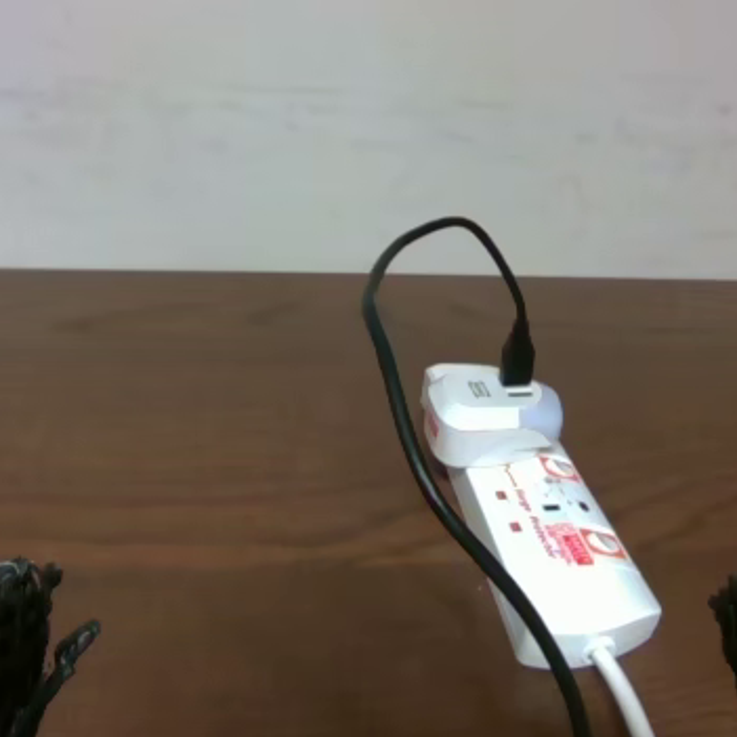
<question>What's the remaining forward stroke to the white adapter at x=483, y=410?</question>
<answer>24.0 centimeters</answer>
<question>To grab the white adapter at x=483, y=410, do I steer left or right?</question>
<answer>right</answer>
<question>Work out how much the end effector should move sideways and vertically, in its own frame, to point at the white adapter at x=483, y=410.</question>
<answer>right 5.5 centimeters, then down 9.1 centimeters</answer>
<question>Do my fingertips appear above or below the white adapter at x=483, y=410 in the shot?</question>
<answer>below</answer>
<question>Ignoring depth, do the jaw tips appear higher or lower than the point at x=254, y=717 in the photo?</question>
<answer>higher</answer>
